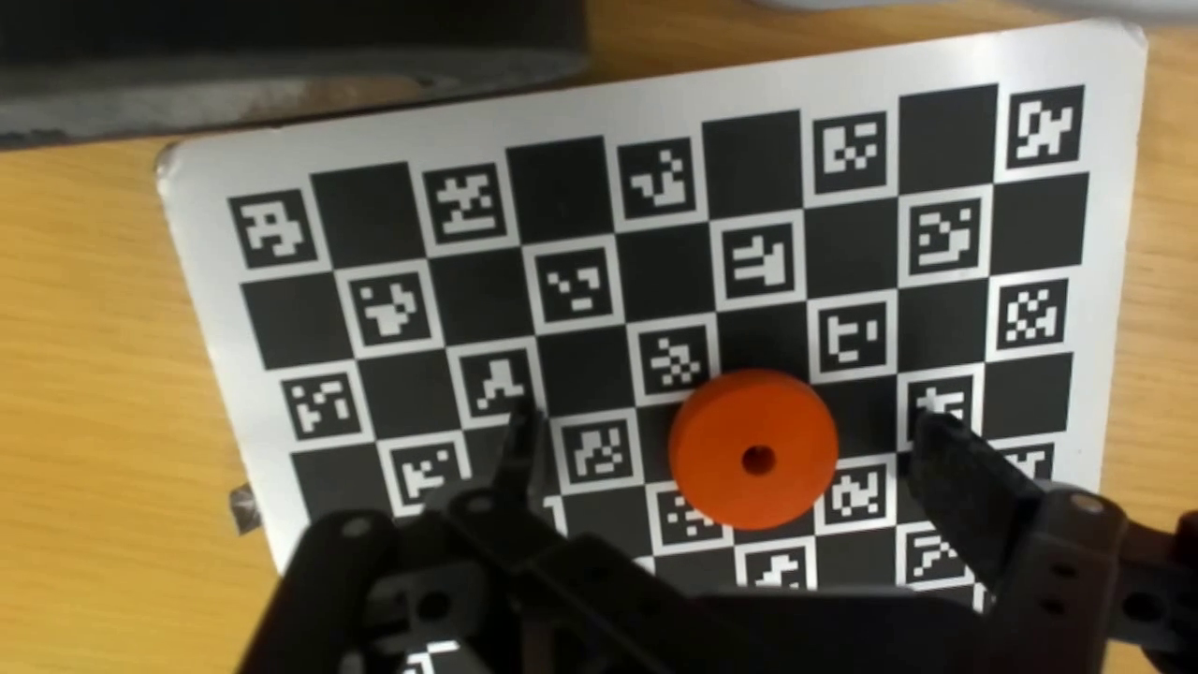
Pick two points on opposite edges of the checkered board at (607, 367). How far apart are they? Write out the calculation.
Physical size ~ 19.9 cm
Edges: (229, 417), (1117, 300)
Size in pixels = sqrt((1117 - 229)**2 + (417 - 300)**2) = 896 px
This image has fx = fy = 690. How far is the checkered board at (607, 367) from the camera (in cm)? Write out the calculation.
Depth = focal length * physical size / size in pixels = 690 * 19.9 / 896 = 15.3 cm
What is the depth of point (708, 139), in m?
0.139
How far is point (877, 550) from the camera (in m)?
0.170
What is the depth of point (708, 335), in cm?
15.2
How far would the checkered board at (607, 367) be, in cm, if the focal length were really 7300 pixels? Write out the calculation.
Depth = focal length * physical size / size in pixels = 7300 * 19.9 / 896 = 162.1 cm
